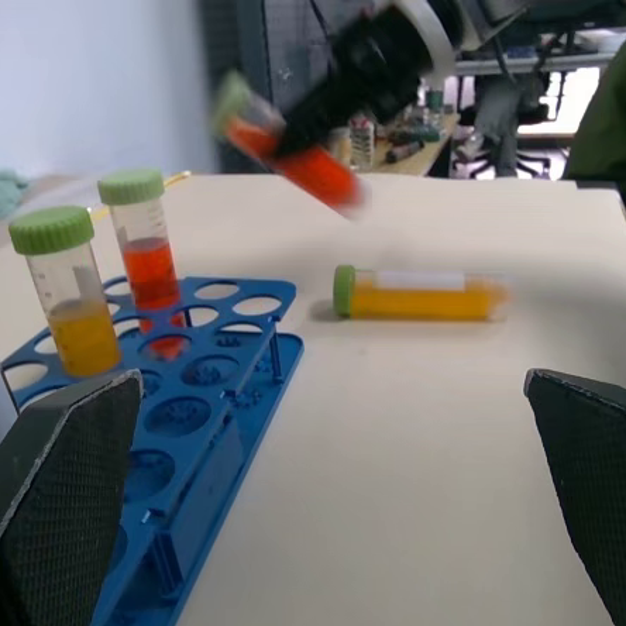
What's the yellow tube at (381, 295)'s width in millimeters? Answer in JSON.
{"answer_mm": 31}

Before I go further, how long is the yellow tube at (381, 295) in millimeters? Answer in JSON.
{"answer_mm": 114}

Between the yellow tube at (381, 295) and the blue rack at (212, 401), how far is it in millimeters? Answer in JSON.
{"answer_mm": 176}

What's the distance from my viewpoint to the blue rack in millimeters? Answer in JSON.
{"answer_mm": 237}

